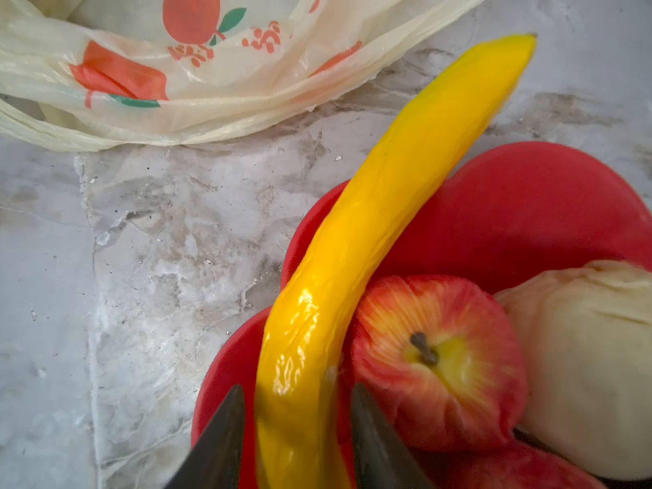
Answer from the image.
- The plastic bag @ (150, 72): how far in front of the fingers, along the direction the hand points, in metres? Number only.
= 0.080
- What left-right and up-down translation of the end effector aligns it with the red flower-shaped plate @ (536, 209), leaving depth alone, in metres?
= right by 0.114 / up by 0.042
- Where's the red apple @ (438, 364) relative to you, gripper frame, all three ways, in metres?
= right by 0.046 / up by 0.013 / forward by 0.003
- How big is the sideways gap from the hand to the plastic bag, and which way, in metres?
= left by 0.069
- How far is the red flower-shaped plate beyond where the jaws currently end, along the gripper axis, in metres? Number only.
= 0.064
